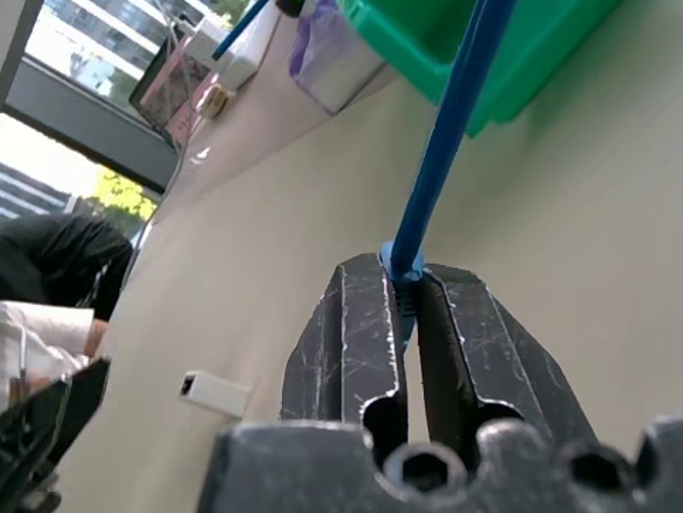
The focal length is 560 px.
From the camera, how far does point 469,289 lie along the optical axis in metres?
0.081

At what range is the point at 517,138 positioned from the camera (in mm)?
245

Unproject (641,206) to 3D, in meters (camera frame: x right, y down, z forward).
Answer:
(0.096, -0.016, 0.176)

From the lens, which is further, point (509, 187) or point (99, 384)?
point (99, 384)

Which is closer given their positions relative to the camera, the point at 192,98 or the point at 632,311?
the point at 632,311

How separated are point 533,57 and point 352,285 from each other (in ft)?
0.596

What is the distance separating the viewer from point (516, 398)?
0.062 m

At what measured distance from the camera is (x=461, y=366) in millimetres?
67

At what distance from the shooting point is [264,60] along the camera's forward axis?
78.0cm

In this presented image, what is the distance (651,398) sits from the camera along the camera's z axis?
0.145m

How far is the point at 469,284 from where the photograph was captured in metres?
0.083

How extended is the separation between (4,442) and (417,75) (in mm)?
240

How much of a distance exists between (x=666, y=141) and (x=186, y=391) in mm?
284

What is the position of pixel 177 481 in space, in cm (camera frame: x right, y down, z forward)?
(-10.6, 14.6, 36.2)

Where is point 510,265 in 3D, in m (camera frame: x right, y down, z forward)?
(0.065, 0.004, 0.211)

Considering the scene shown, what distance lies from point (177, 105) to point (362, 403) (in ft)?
3.281

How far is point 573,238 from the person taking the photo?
0.632 ft

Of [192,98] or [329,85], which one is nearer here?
[329,85]

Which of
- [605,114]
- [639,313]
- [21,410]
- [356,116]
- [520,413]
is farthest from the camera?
[356,116]

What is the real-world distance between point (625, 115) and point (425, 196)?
151 mm

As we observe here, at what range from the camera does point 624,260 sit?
0.566ft

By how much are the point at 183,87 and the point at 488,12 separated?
3.114 ft

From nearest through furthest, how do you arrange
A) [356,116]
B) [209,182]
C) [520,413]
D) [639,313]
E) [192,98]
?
1. [520,413]
2. [639,313]
3. [356,116]
4. [209,182]
5. [192,98]
